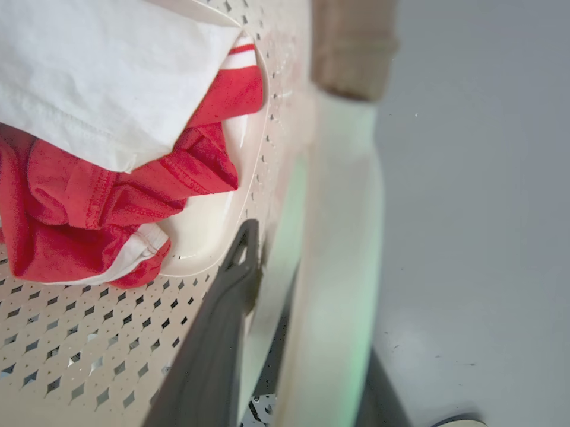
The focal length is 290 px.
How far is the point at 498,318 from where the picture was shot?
0.52 m

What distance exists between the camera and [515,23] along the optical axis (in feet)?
1.14

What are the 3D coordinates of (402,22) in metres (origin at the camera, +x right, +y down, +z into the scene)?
(0.138, -0.225, 0.344)

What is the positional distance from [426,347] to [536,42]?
1.627ft

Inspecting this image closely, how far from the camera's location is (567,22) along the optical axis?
0.34 m

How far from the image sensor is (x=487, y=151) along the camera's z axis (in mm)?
408

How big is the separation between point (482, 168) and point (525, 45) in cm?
15.6

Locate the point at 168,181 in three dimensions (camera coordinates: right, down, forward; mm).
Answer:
(-76, -21, 185)

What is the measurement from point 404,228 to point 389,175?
8.9 centimetres

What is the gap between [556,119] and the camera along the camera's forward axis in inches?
15.34

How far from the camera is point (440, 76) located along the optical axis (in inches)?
14.58

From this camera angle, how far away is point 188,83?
0.552 ft

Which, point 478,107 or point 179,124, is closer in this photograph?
point 179,124

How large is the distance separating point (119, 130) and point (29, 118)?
4.1 cm

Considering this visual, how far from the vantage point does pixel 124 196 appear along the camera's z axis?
0.18m

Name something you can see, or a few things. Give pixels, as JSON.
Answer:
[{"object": "wall", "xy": [40, 332]}]

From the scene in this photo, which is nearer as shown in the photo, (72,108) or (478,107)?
(72,108)

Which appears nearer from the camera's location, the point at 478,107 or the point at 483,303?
the point at 478,107
